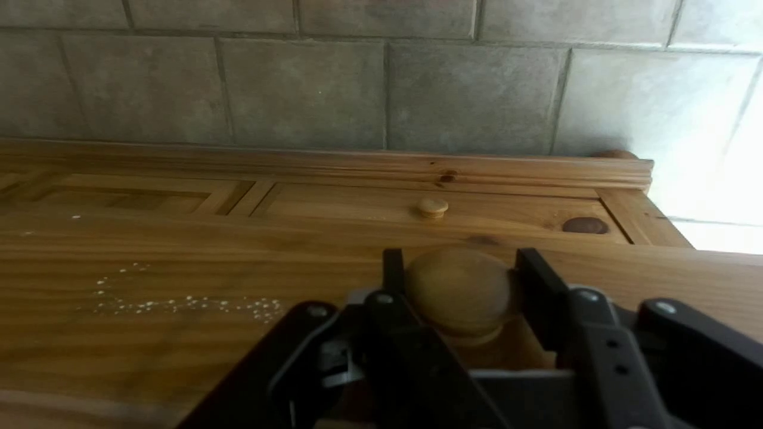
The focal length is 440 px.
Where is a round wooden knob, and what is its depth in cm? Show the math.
Location: (433, 207)
Edges: (418, 207), (447, 207)
Size in the image = 447 - 418 = 29 px
Real size ~ 4.3 cm
Distance = focal length * real size / size in the image = 440 * 4.3 / 29 = 65.2 cm
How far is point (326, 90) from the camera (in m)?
0.804
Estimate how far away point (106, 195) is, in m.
0.704
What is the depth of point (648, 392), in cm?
8.1
